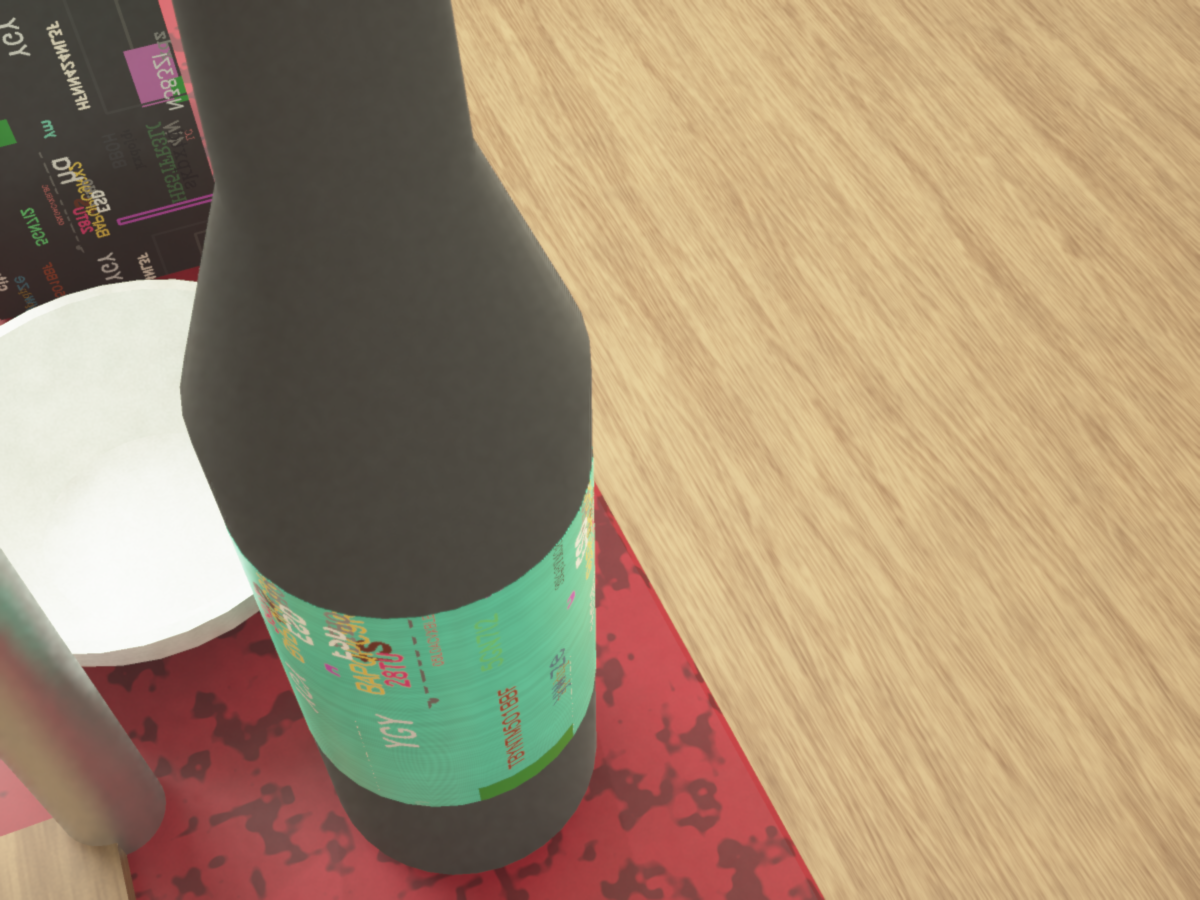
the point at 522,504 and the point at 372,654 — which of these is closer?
the point at 522,504

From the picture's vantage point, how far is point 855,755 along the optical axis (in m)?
1.308

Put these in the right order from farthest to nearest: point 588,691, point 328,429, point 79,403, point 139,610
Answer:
1. point 79,403
2. point 139,610
3. point 588,691
4. point 328,429

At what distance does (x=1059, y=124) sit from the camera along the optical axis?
1801mm

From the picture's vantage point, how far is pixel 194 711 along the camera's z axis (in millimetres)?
324

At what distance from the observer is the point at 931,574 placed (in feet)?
4.658

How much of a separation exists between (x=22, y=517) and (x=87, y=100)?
0.104m

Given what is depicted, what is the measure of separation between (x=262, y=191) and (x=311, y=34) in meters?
0.024

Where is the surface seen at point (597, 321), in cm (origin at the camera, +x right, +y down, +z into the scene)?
(-0.3, -14.8, 161.3)

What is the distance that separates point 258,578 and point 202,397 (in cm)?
3.7

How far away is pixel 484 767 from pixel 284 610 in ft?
0.193

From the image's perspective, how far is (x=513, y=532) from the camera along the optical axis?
20.0 centimetres

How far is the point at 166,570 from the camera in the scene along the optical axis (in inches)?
13.41

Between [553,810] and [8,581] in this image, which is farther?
[553,810]

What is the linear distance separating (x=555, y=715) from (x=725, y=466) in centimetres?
124.5

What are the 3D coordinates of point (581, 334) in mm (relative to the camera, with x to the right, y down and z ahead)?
(-3, -17, 204)

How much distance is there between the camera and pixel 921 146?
1778 millimetres

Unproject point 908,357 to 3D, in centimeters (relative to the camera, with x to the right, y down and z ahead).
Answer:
(34.7, -10.4, 158.1)

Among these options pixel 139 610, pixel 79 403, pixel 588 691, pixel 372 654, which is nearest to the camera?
pixel 372 654

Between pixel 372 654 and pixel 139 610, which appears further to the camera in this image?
pixel 139 610

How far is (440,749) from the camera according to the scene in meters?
0.247

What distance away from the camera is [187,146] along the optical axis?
368 millimetres

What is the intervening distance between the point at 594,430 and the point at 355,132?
1374 millimetres
